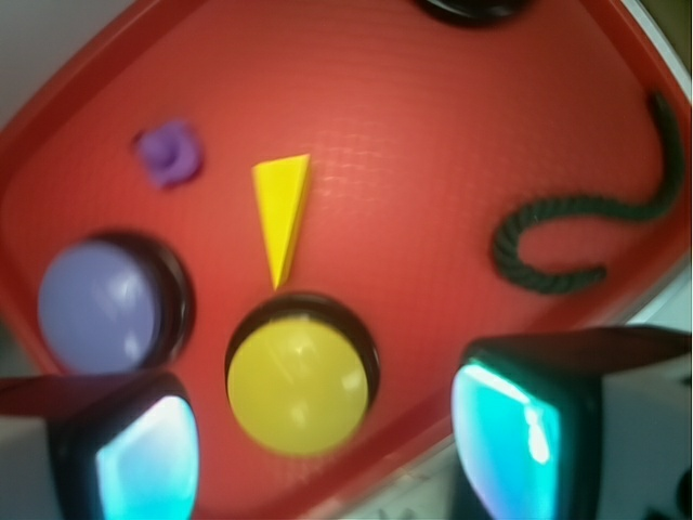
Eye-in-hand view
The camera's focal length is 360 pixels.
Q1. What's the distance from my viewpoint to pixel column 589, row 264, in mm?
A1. 197 mm

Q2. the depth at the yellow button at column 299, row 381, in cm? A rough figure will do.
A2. 18 cm

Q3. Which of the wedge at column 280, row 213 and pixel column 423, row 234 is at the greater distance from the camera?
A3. pixel column 423, row 234

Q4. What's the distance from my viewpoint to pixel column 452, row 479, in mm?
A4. 208 mm

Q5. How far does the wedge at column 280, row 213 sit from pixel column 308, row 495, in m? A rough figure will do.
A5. 0.17 m

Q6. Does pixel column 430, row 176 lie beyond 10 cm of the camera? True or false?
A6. true

